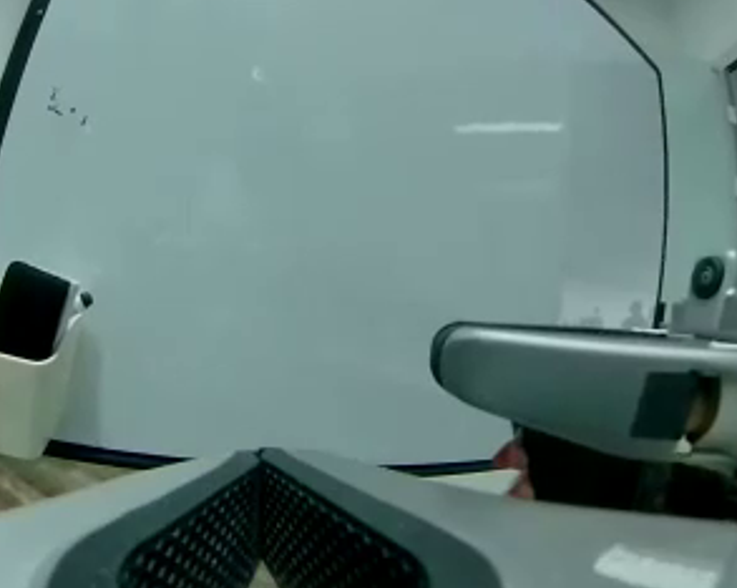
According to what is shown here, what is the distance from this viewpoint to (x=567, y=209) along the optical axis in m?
0.60

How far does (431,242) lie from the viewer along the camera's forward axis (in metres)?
0.47

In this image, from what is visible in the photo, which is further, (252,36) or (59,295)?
(252,36)

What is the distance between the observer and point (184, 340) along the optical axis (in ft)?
1.09

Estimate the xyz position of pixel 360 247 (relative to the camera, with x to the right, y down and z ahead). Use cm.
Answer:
(-0.7, -5.0, 41.7)

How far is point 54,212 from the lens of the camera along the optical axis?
25.9 cm

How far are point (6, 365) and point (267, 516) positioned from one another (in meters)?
0.23

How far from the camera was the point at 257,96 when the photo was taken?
344 millimetres

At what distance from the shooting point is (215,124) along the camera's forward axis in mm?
326

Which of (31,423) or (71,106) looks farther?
(71,106)

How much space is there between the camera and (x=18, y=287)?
192 millimetres

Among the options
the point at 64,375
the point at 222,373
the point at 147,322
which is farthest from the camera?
the point at 222,373

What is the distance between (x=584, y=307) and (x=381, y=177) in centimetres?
43.8

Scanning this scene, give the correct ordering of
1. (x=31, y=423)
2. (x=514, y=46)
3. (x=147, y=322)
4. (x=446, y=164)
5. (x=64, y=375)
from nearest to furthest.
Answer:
(x=31, y=423) < (x=64, y=375) < (x=147, y=322) < (x=446, y=164) < (x=514, y=46)

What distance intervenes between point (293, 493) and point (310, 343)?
314mm

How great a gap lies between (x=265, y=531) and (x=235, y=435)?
12.04 inches

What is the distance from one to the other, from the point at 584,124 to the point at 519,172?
0.708ft

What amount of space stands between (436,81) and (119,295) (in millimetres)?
445

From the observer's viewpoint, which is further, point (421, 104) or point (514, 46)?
point (514, 46)

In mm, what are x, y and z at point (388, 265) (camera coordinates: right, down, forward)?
(23, -32, 437)

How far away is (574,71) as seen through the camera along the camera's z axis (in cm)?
60.4

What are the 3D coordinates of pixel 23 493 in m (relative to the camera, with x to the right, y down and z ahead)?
(-1.295, 0.857, 1.007)

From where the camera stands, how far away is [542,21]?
56.2cm
